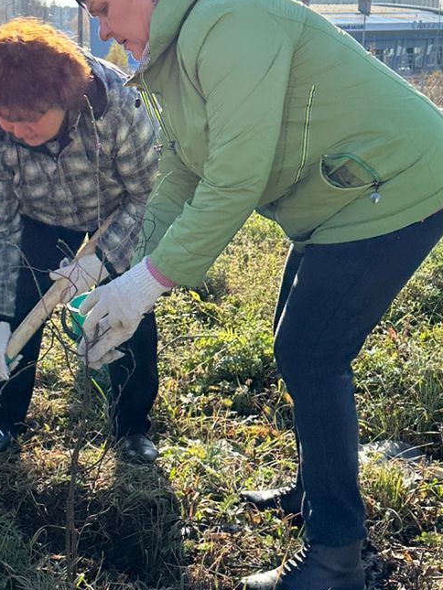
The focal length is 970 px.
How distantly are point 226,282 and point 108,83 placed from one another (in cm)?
229

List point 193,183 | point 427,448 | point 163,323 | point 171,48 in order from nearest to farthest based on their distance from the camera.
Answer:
point 171,48, point 193,183, point 427,448, point 163,323

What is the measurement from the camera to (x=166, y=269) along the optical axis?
2247 millimetres

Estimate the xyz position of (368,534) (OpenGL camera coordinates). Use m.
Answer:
(0.41, -0.67, -2.72)

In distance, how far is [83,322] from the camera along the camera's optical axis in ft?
8.10

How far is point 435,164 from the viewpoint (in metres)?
2.30

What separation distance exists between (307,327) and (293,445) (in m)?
1.14

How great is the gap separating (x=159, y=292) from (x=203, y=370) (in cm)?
167

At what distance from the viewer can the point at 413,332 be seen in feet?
14.7

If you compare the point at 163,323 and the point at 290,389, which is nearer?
the point at 290,389

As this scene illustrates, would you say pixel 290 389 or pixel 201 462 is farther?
pixel 201 462

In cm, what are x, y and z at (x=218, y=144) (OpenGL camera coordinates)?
(-1, 33, -211)

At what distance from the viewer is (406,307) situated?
15.8ft

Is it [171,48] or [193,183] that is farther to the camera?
[193,183]

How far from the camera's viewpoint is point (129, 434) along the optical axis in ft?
11.0

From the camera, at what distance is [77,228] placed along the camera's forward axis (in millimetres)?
3314

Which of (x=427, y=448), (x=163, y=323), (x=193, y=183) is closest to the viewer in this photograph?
(x=193, y=183)

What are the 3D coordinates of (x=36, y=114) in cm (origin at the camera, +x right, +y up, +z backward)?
(-53, 52, -276)

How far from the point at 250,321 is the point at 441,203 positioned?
2244 mm

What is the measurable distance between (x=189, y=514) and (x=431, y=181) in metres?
1.23

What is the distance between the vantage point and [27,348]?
10.7 ft

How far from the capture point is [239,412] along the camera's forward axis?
3.74 metres

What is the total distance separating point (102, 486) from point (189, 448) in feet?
1.19
